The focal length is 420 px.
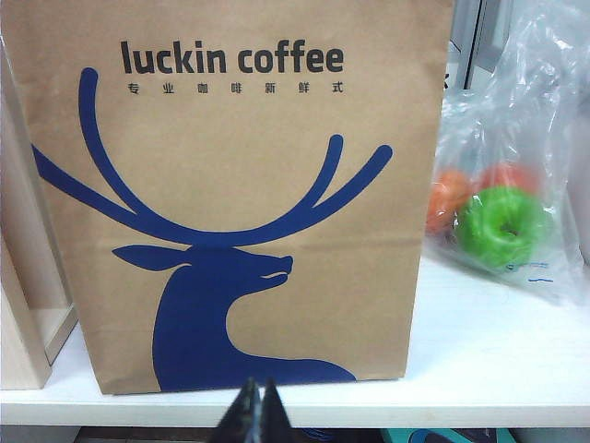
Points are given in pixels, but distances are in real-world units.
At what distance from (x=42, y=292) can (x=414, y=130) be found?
0.298 metres

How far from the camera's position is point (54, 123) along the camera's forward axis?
204 mm

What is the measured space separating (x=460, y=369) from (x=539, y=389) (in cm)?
5.5

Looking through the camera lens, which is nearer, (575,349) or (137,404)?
(137,404)

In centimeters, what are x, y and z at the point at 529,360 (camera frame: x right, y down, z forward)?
(17.9, 10.9, 32.9)

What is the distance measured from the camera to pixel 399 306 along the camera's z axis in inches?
10.65

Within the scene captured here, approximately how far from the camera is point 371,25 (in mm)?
193

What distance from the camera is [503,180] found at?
39.4cm

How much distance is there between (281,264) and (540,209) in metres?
0.252

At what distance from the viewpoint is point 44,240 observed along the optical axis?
0.310m

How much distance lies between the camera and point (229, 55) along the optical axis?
196 mm

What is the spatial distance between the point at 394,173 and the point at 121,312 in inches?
7.20

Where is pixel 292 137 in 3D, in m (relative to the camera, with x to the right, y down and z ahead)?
(-0.004, -0.042, 0.215)

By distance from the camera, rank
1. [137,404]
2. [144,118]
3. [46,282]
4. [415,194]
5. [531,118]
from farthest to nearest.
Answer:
1. [531,118]
2. [46,282]
3. [137,404]
4. [415,194]
5. [144,118]

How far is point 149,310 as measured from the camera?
0.260m

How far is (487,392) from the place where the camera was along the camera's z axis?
0.993 ft

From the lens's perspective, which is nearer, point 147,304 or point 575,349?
point 147,304

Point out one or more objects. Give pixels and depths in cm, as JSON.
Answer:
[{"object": "paper bag", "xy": [230, 185], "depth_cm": 22.6}]
